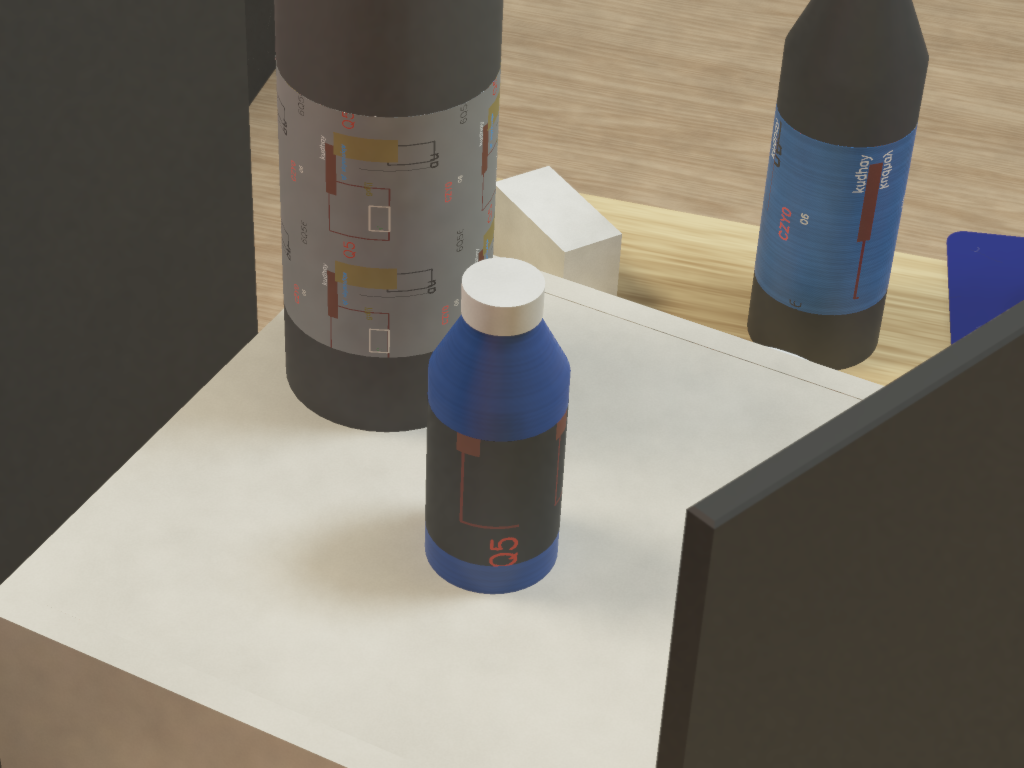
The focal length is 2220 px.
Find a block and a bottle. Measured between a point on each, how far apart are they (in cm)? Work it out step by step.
Block: at (556, 230), depth ≈ 126.1 cm
Bottle: at (496, 435), depth ≈ 80.8 cm
Gap in the image plane ≈ 11.0 cm
Depth gap = 126.1 - 80.8 = 45.3 cm
Distance = √(gap in the image plane² + depth gap²) = √(11.0² + 45.3²) = 46.6 cm
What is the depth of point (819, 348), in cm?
124.4
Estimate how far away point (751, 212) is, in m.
2.815
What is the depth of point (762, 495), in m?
0.460
